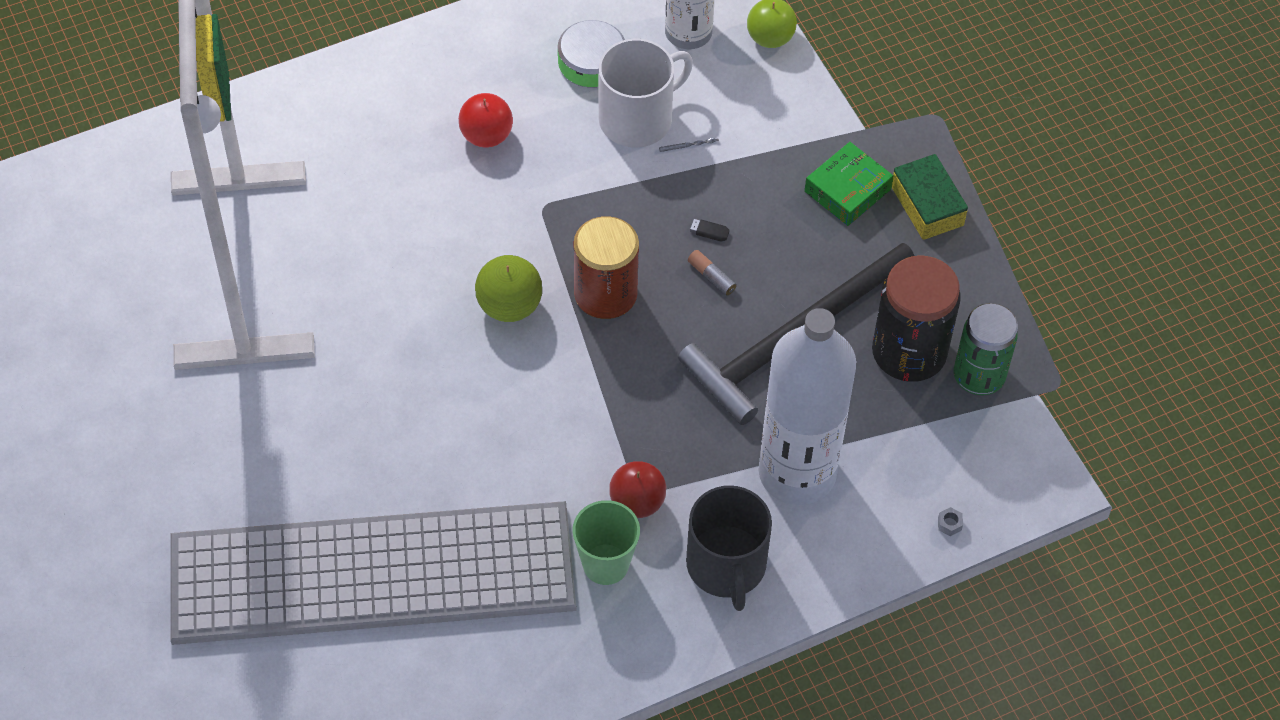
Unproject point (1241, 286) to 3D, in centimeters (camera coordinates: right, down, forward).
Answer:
(96.7, -11.8, 390.8)

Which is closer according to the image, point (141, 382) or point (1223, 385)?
point (141, 382)

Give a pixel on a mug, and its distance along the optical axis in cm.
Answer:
[638, 91], 299.9 cm

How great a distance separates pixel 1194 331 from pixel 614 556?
5.013ft

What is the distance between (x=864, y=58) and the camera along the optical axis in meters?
4.141

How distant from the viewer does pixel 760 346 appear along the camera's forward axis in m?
2.781

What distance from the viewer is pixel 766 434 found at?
2630 mm

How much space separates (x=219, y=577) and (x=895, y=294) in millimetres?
800

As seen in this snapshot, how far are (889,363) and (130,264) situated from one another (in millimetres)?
895

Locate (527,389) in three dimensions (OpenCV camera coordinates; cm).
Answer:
(-12.8, 3.4, 277.6)

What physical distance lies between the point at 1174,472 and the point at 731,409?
4.004ft

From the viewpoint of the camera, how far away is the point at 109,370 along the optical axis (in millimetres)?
2779

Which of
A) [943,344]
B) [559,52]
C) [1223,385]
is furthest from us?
[1223,385]

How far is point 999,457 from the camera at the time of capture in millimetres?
2740

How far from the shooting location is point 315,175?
292.8cm

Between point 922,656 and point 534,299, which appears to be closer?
point 534,299

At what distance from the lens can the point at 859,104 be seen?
4089 millimetres

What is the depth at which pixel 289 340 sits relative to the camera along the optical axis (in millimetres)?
2790
